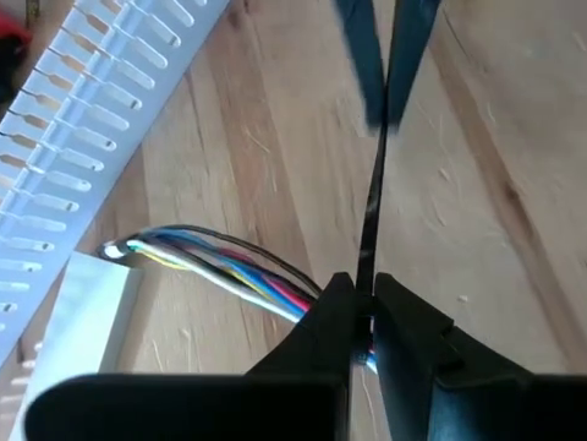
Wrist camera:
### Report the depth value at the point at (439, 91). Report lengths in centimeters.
~16.5 cm

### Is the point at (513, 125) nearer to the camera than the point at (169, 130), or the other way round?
The point at (513, 125)

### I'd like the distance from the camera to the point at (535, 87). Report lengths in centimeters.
~14.7 cm

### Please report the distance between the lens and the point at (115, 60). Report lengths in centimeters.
~21.6 cm

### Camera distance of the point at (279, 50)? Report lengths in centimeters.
~21.5 cm

